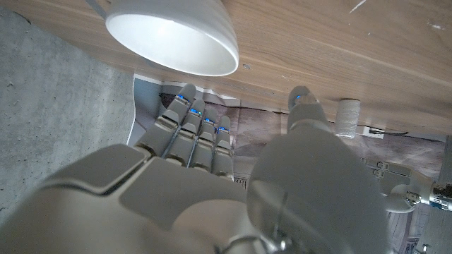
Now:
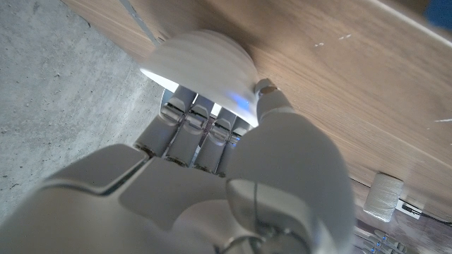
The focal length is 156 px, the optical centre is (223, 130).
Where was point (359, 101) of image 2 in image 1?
[297, 16]
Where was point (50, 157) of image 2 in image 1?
[31, 174]
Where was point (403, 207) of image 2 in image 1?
[370, 131]
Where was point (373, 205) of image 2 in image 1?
[340, 128]
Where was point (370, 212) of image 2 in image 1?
[339, 134]
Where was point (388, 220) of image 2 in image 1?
[353, 136]
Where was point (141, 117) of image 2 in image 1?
[117, 118]
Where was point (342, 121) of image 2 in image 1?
[293, 48]
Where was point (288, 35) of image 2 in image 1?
out of view
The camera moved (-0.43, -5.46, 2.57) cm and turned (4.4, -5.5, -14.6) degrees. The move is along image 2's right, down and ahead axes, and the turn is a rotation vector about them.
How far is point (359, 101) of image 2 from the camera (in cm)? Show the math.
Same point in image 1: (297, 16)
Lens distortion: small, but non-square pixels can throw off triangulation
Depth by eye ~ 15.2 cm
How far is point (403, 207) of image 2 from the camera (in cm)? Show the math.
Same point in image 1: (370, 131)
Lens distortion: small, but non-square pixels can throw off triangulation
Depth by eye ~ 76.8 cm
